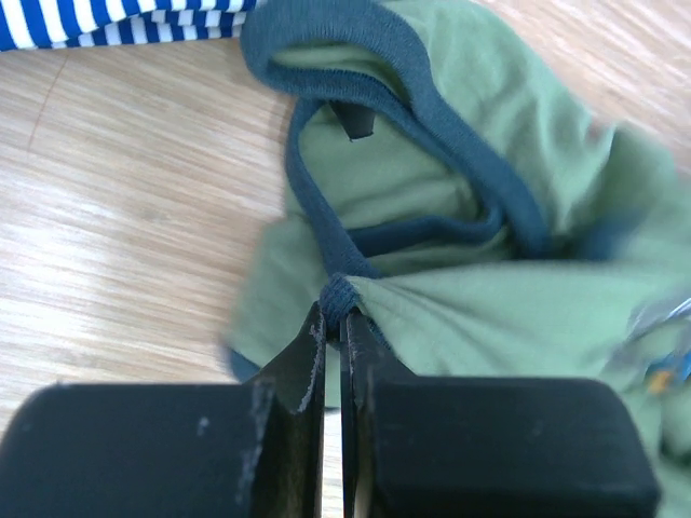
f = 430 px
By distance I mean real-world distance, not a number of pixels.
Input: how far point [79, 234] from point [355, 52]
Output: 134 mm
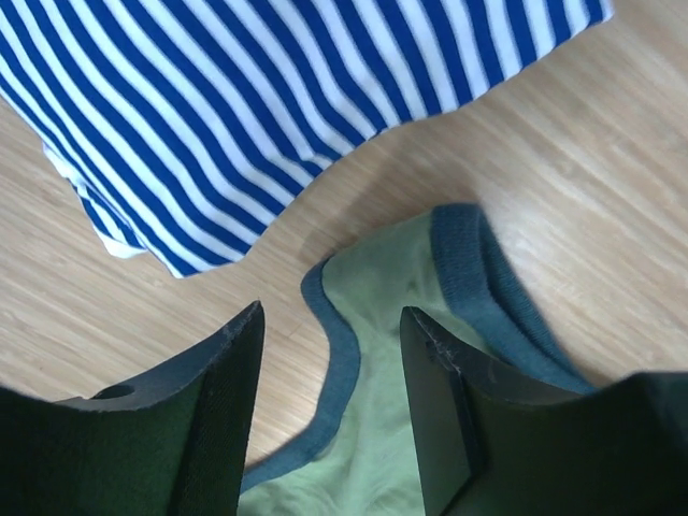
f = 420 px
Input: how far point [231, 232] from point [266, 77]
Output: 53 mm
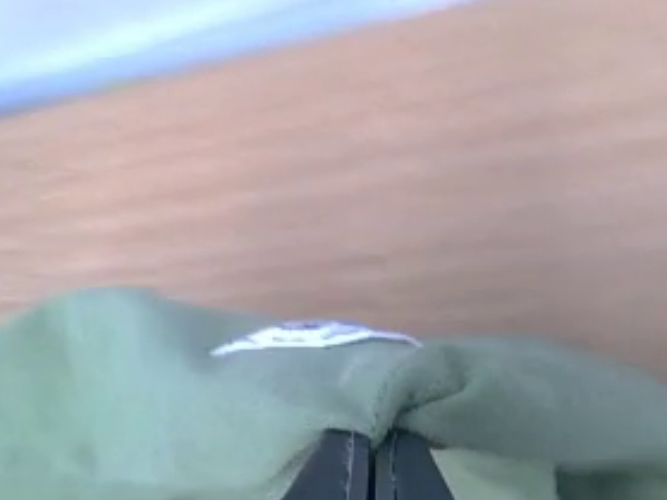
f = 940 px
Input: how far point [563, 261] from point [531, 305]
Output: 29 mm
